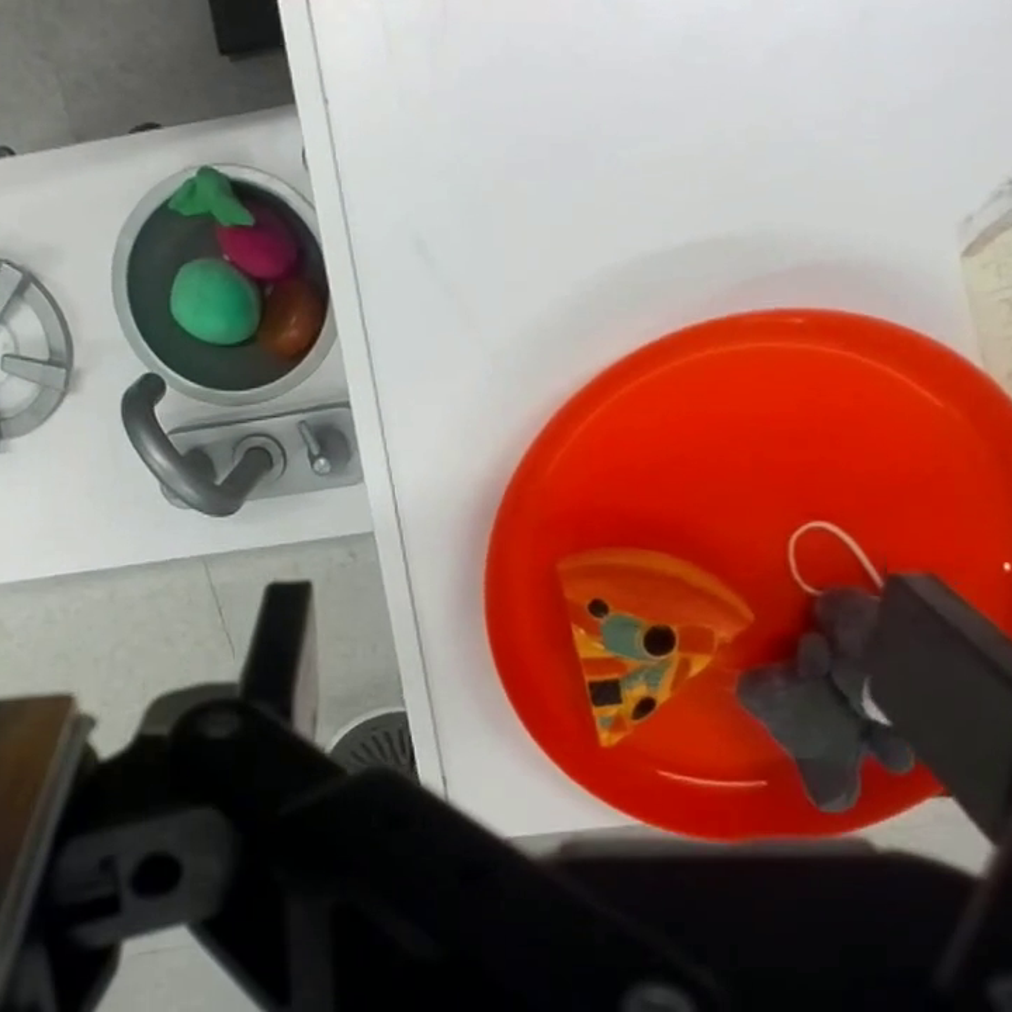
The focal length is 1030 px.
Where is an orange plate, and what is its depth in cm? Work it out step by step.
Location: (754, 423)
Edge pixels: (588, 791), (955, 354)
Span in pixels = sqrt((955 - 588)^2 + (791 - 354)^2) = 571 px
True span ≈ 18.3 cm
Distance from the camera = focal length * true span / span in pixels = 1030 * 18.3 / 571 = 33.0 cm
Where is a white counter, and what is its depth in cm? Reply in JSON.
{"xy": [79, 527], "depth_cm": 79.0}
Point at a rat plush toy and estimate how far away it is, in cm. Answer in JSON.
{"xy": [810, 718], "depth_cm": 33.1}
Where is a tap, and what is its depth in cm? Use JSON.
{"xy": [167, 457], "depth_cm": 58.8}
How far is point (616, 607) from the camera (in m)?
0.340
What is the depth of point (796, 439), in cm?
33.7
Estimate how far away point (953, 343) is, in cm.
33.6
